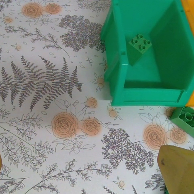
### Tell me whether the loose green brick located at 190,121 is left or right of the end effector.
right

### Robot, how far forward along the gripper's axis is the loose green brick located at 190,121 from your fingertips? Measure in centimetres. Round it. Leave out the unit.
14

